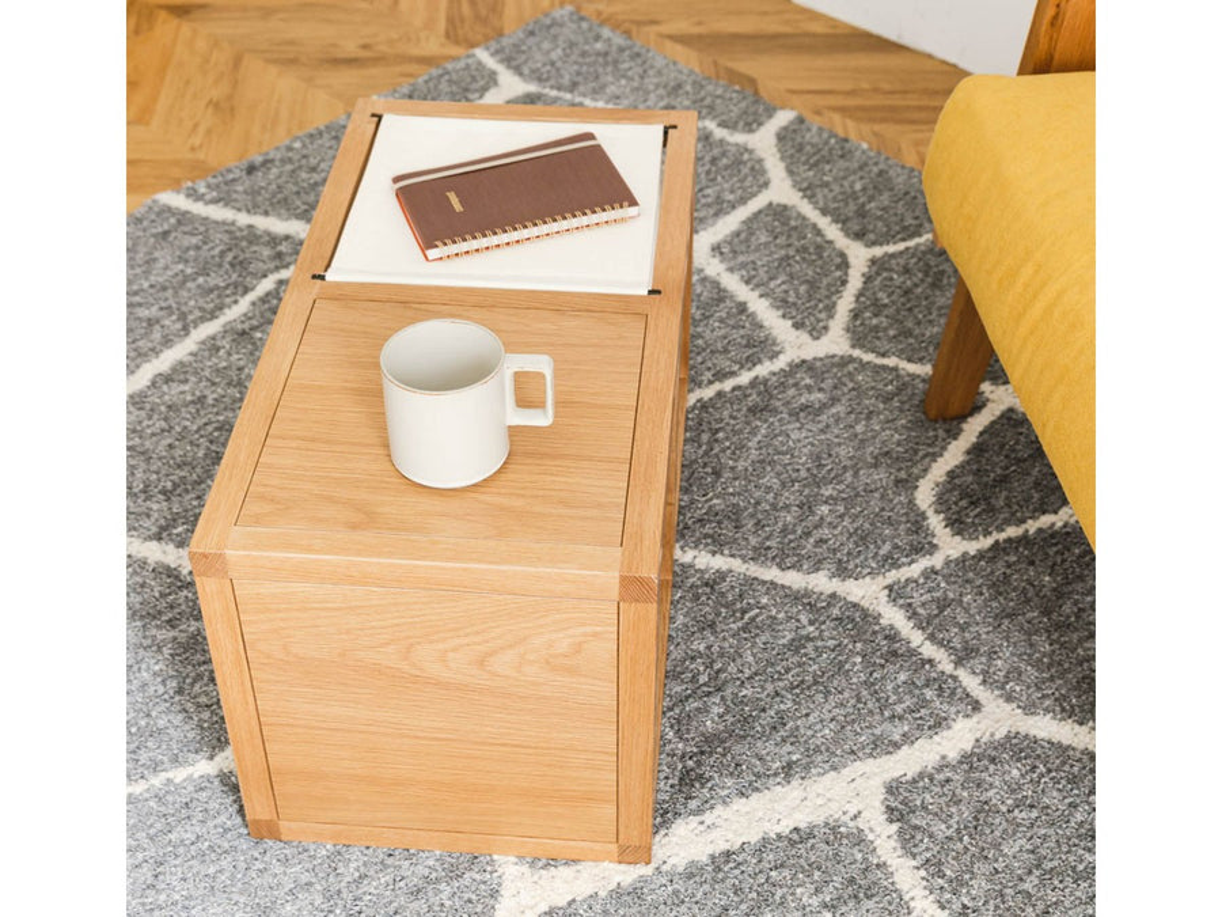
**Is it the white ceramic mug @ (455, 401) or the brown leather notebook @ (513, 197) that's closer to the camera?**
white ceramic mug

**Estimate the true distance between the white ceramic mug @ (455, 401) and the brown leather notebook @ (513, 197). (Unit: m) A rough figure will do.**
0.3

**Figure out whether the armchair cushion @ (1025, 247) or the light oak wooden box @ (451, 583) is nearer the camera.**
light oak wooden box

**I need to know: is the surface at (875, 280) over 4.6 meters from the camera? Yes or no?**
no

**Could you estimate how far the surface at (1013, 497) is from the camera, in m? A rough figure will do.**
2.0

